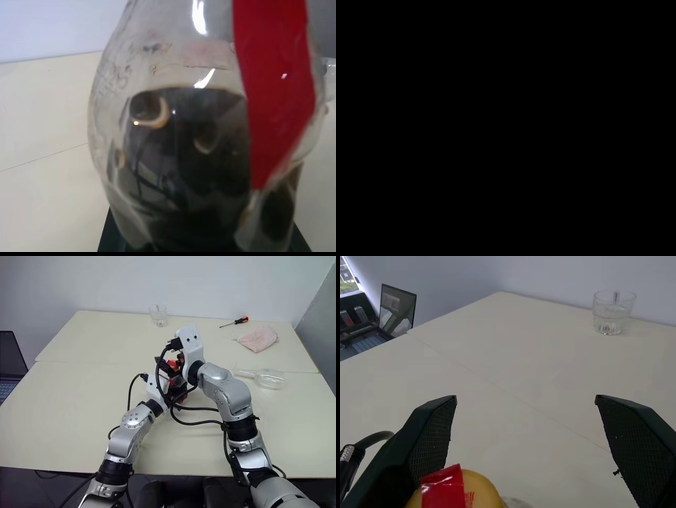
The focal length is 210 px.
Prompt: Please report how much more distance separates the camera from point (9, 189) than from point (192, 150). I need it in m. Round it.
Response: approximately 0.04 meters

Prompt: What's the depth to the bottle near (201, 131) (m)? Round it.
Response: approximately 0.19 meters

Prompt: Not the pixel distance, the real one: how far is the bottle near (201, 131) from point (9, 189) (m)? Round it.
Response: approximately 0.19 meters

